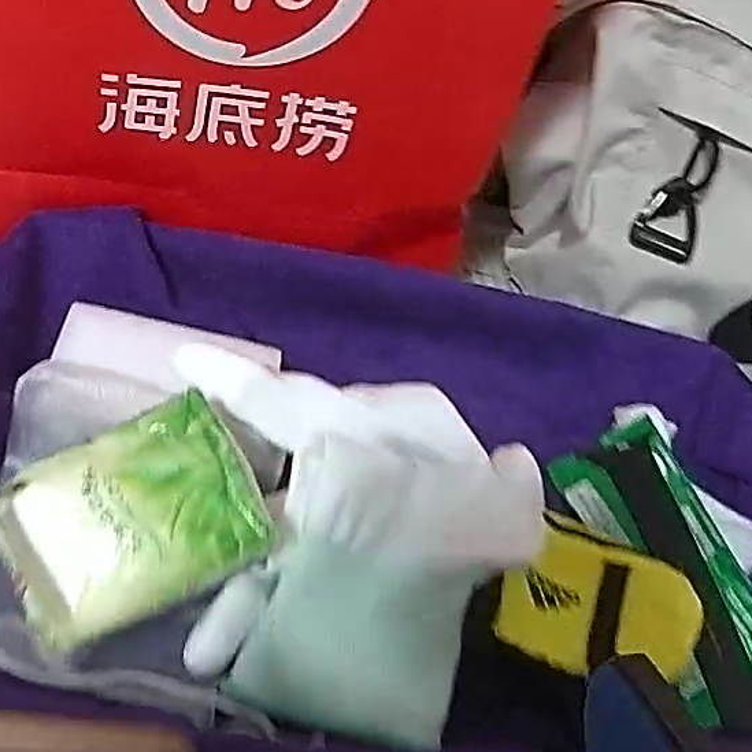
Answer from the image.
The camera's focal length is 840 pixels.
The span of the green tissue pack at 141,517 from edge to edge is 0.076 metres.
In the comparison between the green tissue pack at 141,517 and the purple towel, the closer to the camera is the green tissue pack.
